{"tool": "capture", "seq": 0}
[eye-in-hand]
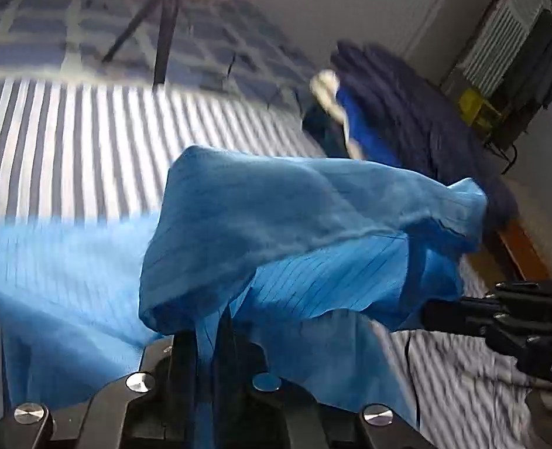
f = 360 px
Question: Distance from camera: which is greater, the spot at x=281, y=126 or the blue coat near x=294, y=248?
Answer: The spot at x=281, y=126.

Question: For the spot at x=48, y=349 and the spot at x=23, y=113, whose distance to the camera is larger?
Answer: The farther one is the spot at x=23, y=113.

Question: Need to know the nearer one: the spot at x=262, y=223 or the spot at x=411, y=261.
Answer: Looks like the spot at x=262, y=223.

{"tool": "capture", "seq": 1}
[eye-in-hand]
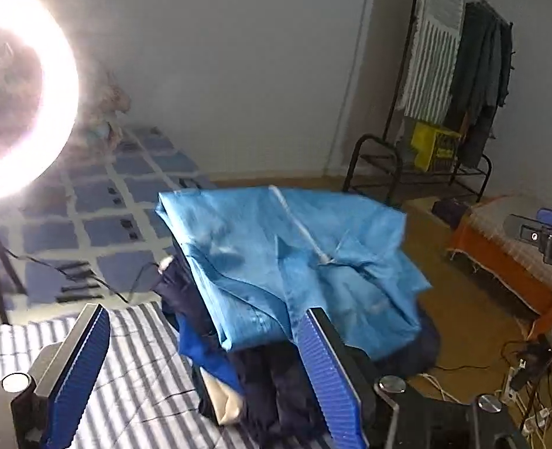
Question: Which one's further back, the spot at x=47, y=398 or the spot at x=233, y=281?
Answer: It would be the spot at x=233, y=281.

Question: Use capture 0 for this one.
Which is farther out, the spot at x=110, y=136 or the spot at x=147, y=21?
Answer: Looks like the spot at x=147, y=21.

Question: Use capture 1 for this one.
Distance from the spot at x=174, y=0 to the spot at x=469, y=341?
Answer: roughly 187.0 cm

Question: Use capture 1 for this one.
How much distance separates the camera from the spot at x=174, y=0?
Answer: Estimated at 133.1 cm.

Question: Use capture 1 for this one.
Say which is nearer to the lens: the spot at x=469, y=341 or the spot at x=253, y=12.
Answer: The spot at x=469, y=341, it seems.

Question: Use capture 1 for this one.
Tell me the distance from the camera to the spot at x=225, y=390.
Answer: About 37.8 cm.

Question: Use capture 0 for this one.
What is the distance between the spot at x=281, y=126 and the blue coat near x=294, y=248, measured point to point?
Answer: roughly 52.5 cm

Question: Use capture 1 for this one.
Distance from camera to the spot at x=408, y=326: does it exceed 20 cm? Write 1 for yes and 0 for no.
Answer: 1

